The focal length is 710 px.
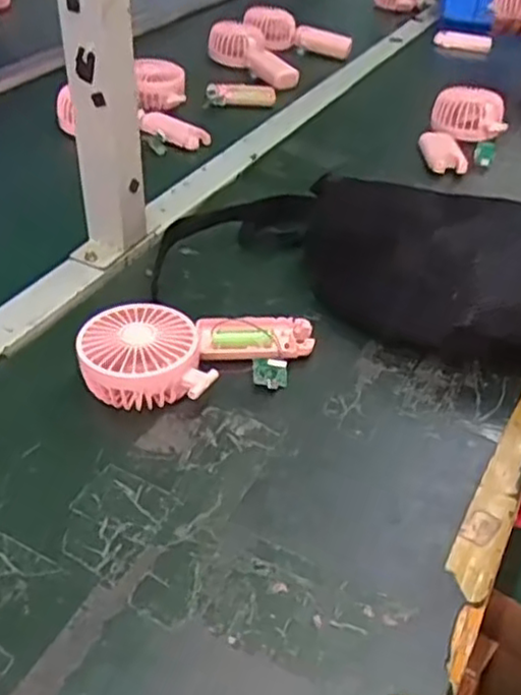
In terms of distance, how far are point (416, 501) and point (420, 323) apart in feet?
0.547

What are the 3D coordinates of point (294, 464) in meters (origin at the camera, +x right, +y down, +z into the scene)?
(0.024, 0.081, 0.486)

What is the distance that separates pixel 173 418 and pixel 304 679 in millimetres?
218

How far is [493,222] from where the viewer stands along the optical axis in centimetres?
57.2

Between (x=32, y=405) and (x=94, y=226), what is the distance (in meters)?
0.209

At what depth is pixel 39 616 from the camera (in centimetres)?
38.9

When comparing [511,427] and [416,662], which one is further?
[511,427]

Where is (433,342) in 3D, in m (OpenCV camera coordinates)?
(0.140, -0.003, 0.573)

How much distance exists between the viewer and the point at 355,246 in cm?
62.3

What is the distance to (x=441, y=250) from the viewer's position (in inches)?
22.52

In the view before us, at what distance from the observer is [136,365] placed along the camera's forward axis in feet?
1.667

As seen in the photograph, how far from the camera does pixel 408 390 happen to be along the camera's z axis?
555 mm

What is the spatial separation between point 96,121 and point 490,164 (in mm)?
484

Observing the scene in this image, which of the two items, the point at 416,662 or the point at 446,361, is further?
the point at 446,361

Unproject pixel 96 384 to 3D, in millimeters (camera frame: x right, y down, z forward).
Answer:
(-117, 27, 511)

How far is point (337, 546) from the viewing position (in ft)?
1.421

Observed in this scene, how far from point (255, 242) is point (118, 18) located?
0.230m

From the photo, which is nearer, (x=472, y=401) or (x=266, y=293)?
(x=472, y=401)

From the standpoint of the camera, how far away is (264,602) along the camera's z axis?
401 millimetres

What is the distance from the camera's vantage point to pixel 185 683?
1.176ft

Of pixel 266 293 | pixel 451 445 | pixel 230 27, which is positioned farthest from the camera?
pixel 230 27

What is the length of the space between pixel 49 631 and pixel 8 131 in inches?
26.68

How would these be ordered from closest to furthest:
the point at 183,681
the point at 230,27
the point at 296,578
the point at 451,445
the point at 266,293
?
the point at 183,681 → the point at 296,578 → the point at 451,445 → the point at 266,293 → the point at 230,27
